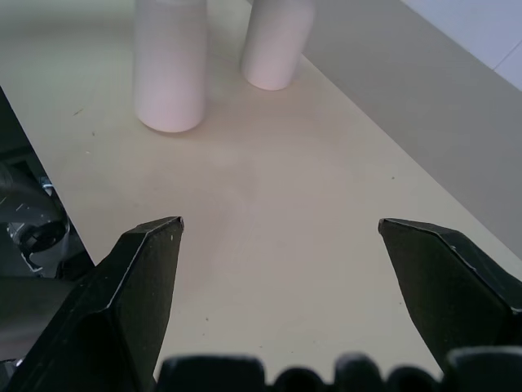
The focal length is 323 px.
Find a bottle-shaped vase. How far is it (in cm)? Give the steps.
Position in the image: (277, 40)
Endpoints: (246, 36), (304, 48)
Span in pixels = sqrt((304 - 246)^2 + (48 - 36)^2) = 59 px
True span ≈ 7.7 cm
Depth = focal length * true span / span in pixels = 323 * 7.7 / 59 = 42.2 cm
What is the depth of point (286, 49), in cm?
40.9
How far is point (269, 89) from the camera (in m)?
0.463
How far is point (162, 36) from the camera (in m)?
0.279
